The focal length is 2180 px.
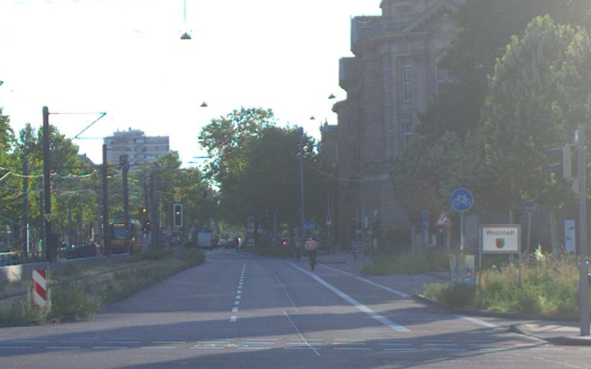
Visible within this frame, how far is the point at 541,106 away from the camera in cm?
6349

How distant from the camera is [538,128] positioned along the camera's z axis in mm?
63925

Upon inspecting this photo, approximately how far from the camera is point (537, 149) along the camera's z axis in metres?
64.2

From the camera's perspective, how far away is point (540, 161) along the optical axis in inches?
2518

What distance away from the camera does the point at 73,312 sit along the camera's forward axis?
41364mm

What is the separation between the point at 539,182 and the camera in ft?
211

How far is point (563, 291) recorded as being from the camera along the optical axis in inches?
2015
